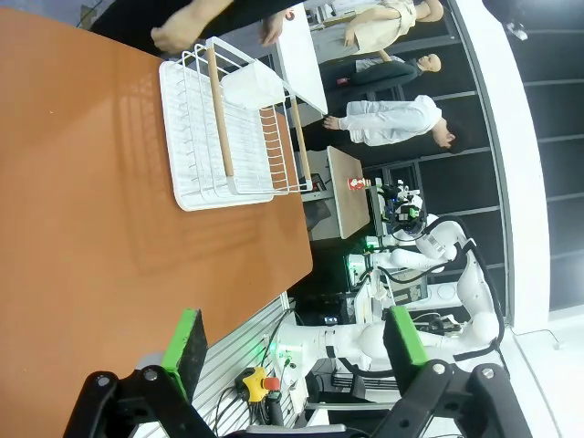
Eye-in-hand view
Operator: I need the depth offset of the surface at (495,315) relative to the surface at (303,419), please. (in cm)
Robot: -28.5 centimetres
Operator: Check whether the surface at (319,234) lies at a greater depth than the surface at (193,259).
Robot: yes
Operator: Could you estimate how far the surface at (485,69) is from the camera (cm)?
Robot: 355.6 centimetres
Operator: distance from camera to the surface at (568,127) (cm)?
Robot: 328.6 centimetres
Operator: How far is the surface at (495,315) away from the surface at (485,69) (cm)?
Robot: 409.0 centimetres
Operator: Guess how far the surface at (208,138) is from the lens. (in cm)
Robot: 70.4 centimetres
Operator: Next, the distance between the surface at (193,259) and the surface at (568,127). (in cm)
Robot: 505.7 centimetres
